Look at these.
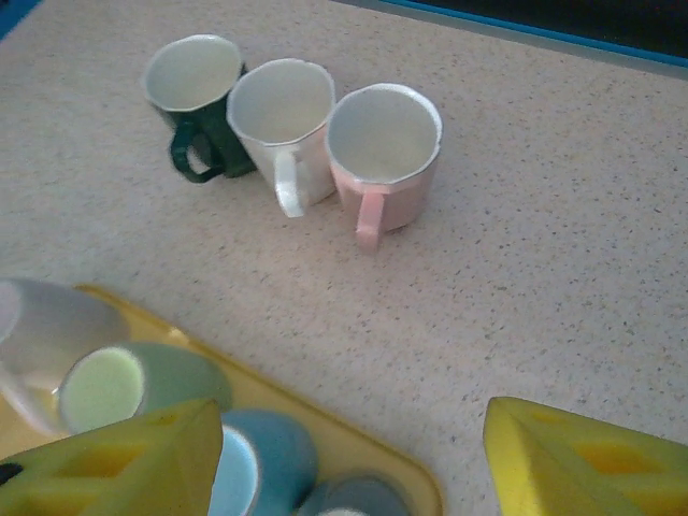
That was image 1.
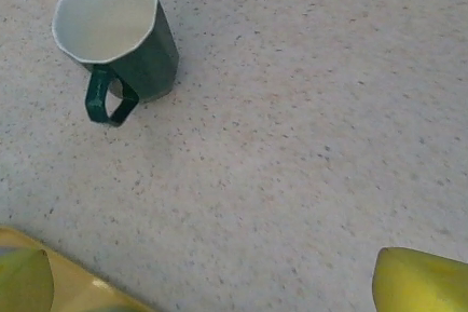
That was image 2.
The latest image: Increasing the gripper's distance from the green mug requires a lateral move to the right.
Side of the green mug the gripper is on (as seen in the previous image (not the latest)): right
